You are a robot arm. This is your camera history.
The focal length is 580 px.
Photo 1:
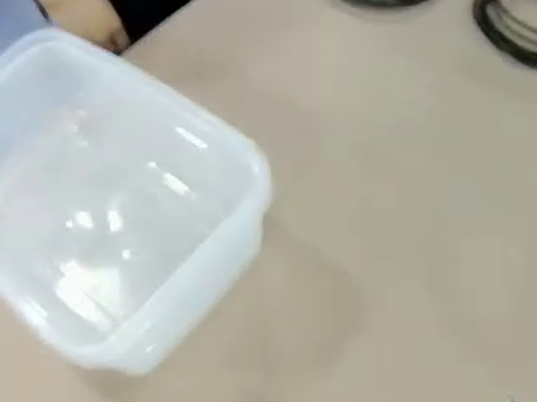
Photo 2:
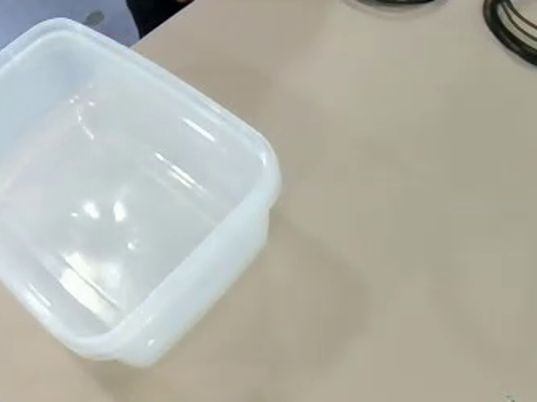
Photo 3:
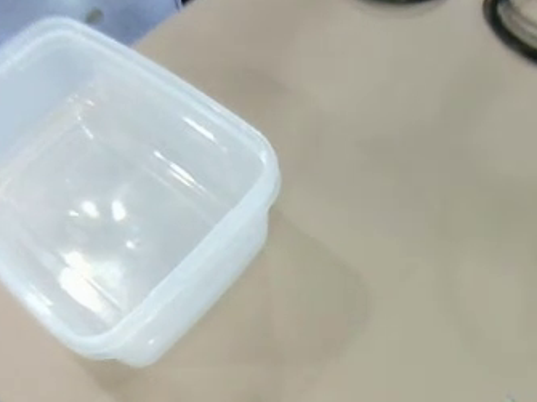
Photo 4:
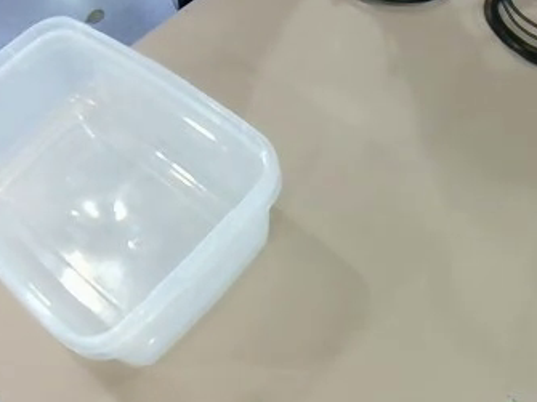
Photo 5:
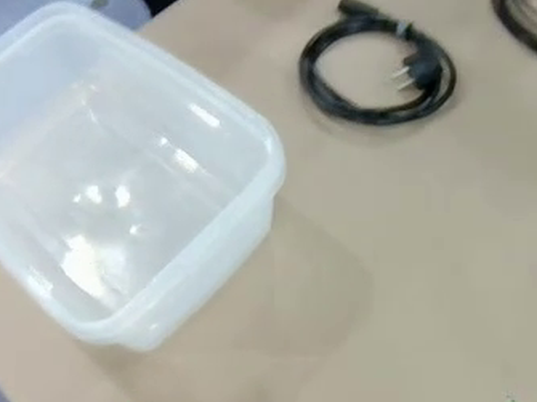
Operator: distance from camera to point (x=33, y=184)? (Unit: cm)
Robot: 56
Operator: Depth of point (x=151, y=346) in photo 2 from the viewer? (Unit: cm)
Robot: 44
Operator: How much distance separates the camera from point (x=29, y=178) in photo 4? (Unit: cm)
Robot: 58
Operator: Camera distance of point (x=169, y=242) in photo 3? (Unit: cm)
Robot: 52
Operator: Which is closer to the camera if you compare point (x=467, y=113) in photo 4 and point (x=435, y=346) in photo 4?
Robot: point (x=435, y=346) in photo 4
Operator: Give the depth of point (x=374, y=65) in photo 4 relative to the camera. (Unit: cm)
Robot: 62
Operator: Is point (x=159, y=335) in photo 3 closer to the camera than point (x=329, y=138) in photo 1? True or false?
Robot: true
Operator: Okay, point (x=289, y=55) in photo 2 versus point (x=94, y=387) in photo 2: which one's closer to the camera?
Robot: point (x=94, y=387) in photo 2
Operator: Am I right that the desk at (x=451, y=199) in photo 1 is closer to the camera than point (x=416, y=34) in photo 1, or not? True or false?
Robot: true
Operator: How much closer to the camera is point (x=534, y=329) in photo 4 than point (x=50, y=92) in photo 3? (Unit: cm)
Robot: 14
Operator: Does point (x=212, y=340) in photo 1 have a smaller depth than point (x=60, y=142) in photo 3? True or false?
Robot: true
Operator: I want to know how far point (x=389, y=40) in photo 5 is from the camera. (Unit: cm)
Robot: 62
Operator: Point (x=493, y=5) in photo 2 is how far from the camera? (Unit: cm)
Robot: 65
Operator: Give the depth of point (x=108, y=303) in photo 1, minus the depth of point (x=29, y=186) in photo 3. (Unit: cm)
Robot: -7
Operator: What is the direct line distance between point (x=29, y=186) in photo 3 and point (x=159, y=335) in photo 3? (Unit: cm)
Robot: 25
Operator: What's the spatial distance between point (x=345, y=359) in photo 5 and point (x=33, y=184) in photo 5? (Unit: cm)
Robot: 35
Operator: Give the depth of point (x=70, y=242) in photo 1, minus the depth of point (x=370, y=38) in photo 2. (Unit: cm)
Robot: -11
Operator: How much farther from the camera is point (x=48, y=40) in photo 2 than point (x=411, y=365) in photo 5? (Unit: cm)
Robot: 11
